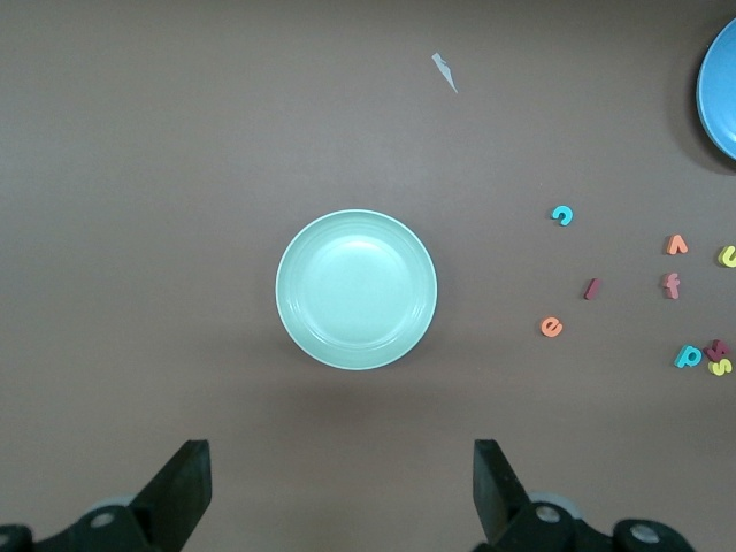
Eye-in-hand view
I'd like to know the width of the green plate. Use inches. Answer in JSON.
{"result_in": 7.8}
